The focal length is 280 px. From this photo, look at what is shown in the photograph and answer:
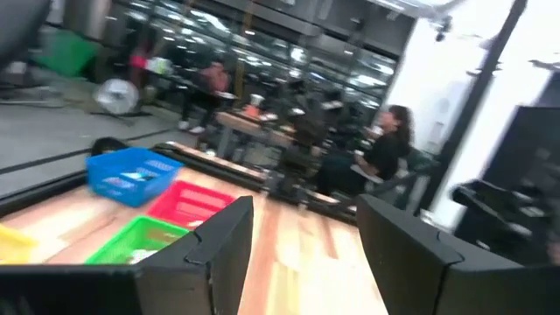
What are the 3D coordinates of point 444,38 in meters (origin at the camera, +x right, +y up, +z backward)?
(2.294, 1.729, -3.969)

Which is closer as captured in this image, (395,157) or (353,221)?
(353,221)

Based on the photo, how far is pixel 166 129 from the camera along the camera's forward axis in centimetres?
433.6

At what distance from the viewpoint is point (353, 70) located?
435.1 centimetres

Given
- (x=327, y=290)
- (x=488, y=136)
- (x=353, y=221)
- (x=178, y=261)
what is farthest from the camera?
(x=488, y=136)

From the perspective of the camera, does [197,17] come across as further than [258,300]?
Yes

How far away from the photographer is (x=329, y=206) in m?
0.779

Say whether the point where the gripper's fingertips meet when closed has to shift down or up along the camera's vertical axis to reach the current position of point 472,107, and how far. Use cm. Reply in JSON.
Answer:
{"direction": "up", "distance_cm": 15.1}

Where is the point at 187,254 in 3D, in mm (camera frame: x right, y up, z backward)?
(-21, -21, -62)

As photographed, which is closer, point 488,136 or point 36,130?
point 36,130

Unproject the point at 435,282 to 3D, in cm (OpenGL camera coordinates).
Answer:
(3.4, -2.7, -6.2)

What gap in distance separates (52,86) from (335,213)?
506.0 cm

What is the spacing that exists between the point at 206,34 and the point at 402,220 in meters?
4.847

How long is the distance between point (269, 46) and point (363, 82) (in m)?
1.556

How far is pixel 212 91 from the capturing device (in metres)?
4.240

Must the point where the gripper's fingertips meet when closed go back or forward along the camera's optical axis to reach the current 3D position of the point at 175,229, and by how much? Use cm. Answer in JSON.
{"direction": "forward", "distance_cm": 26.1}

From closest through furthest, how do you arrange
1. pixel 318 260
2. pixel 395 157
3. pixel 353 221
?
pixel 318 260 → pixel 353 221 → pixel 395 157

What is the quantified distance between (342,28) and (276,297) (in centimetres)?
453.3

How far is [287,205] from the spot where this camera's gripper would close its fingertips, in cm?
65.5

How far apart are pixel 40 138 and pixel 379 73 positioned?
4259mm

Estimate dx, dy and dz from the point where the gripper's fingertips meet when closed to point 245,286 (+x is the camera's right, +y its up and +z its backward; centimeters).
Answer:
(-6.1, -15.8, -28.7)

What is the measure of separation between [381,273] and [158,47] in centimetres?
507.7

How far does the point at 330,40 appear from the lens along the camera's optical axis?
170.04 inches

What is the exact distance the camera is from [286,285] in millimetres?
429

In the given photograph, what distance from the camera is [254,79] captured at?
14.420 ft

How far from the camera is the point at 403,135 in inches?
85.63

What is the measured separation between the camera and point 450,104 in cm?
404.0
